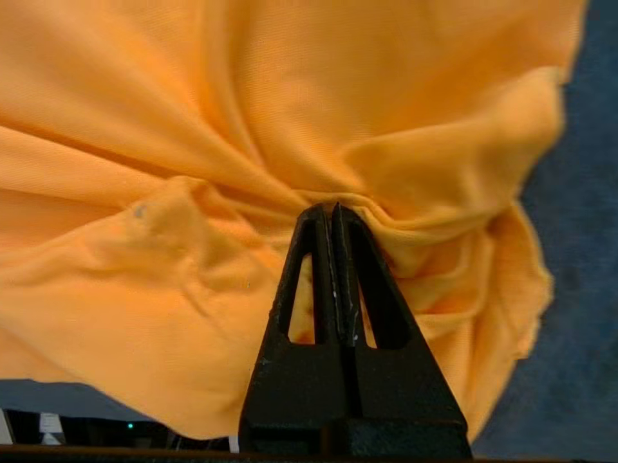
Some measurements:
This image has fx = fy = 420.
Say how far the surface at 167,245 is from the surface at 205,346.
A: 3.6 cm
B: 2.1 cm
A
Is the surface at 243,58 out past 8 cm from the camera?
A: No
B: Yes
B
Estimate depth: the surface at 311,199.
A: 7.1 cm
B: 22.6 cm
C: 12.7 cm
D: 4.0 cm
C
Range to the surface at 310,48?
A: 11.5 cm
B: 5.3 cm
A
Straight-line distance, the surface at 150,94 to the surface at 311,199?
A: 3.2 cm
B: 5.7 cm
B
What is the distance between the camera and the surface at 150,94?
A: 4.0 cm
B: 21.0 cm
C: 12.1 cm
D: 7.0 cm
C
